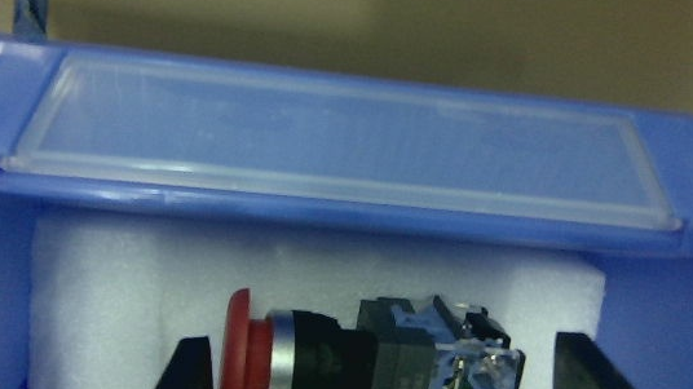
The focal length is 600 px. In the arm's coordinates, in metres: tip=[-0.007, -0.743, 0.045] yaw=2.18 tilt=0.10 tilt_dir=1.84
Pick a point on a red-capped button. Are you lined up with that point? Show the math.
Red-capped button: at (354, 381)
Spot straight below the gripper: (378, 352)
Offset right in the image ≈ -0.006 m
Offset up in the image ≈ -0.004 m
Image right, in the arm's axes = (cos(yaw), sin(yaw)) = (cos(2.18), sin(2.18)) = (-0.572, 0.820)
Image up, in the arm's axes = (-sin(yaw), cos(yaw)) = (-0.820, -0.572)
Move = offset right * image right + offset up * image up = -0.006 * (-0.572, 0.820) + (-0.004) * (-0.820, -0.572) = (0.007, -0.003) m
Goal = tip + move = (-0.007, -0.743) + (0.007, -0.003) = (0.000, -0.746) m
Distance to move = sqrt(0.007^2 + (-0.003)^2) = 0.008 m
Lined up (within 0.02 m)? 0.008 < 0.02, so yes
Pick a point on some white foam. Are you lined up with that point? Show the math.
White foam: at (109, 279)
Spot straight below the gripper: (378, 352)
Offset right in the image ≈ -0.075 m
Offset up in the image ≈ 0.015 m
Image right, in the arm's axes = (cos(yaw), sin(yaw)) = (cos(2.18), sin(2.18)) = (-0.572, 0.820)
Image up, in the arm's axes = (-sin(yaw), cos(yaw)) = (-0.820, -0.572)
Move = offset right * image right + offset up * image up = -0.075 * (-0.572, 0.820) + 0.015 * (-0.820, -0.572) = (0.031, -0.070) m
Goal = tip + move = (-0.007, -0.743) + (0.031, -0.070) = (0.024, -0.813) m
Distance to move = sqrt(0.031^2 + (-0.070)^2) = 0.077 m
Lined up (within 0.02 m)? 0.077 >= 0.02, so no
